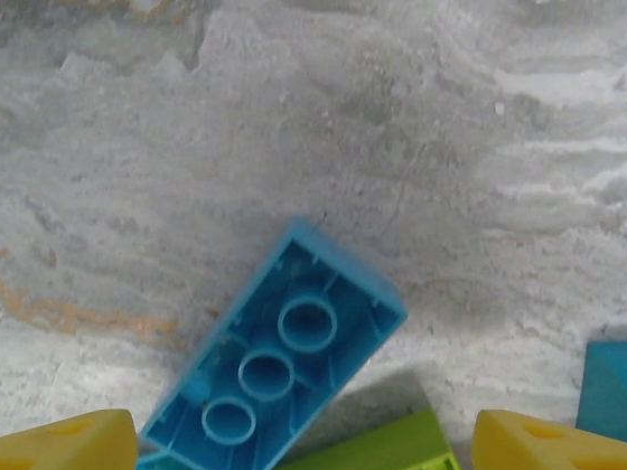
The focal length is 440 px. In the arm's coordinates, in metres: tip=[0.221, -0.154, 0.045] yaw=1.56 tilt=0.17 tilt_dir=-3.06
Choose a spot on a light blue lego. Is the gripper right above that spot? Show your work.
Light blue lego: pixel (275, 375)
Going straight down, the gripper lands at: (304, 405)
Gap right in the image: about -0.007 m
Gap up in the image: about 0.006 m
Image right, in the arm's axes = (cos(yaw), sin(yaw)) = (cos(1.56), sin(1.56)) = (0.011, 1.000)
Image up, in the arm's axes = (-sin(yaw), cos(yaw)) = (-1.000, 0.011)
Move = gap right * image right + gap up * image up = -0.007 * (0.011, 1.000) + 0.006 * (-1.000, 0.011) = (-0.006, -0.007) m
New position = tip + move = (0.221, -0.154) + (-0.006, -0.007) = (0.215, -0.161) m
Length of the move = sqrt((-0.006)^2 + (-0.007)^2) = 0.009 m
Lined up (within 0.02 m)? 0.009 < 0.02, so yes
